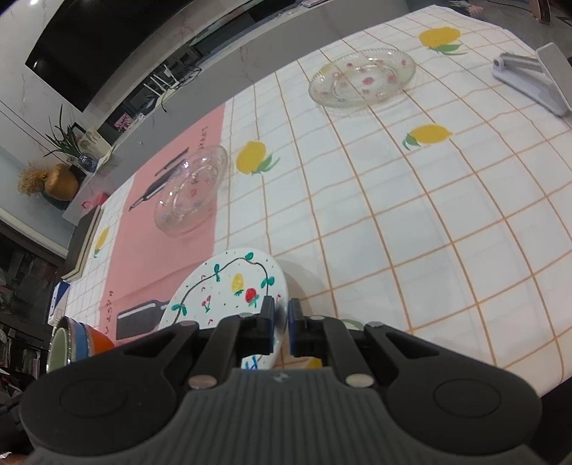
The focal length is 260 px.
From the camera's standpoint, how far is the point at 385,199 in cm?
21.7

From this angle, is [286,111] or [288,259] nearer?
[288,259]

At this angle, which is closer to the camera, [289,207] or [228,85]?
[289,207]

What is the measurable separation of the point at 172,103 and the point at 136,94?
0.428 m

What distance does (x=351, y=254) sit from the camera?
0.694 feet

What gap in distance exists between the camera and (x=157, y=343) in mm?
74

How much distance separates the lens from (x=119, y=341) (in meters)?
0.327

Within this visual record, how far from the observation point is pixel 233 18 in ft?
4.712

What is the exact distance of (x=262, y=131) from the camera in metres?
0.368

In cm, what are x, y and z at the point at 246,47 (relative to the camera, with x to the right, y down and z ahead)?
(-19.4, -105.4, 117.3)

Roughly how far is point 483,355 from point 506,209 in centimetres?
11.1

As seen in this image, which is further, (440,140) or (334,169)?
(334,169)

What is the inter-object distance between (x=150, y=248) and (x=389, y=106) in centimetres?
38.9

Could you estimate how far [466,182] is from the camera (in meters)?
0.181

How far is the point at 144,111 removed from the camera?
4.876ft

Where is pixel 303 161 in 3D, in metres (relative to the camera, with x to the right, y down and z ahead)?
(0.025, -0.088, 0.292)

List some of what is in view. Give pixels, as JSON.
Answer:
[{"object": "central glass plate", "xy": [193, 190]}, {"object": "grey folding stand", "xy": [529, 79]}]

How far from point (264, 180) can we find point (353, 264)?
0.158 metres
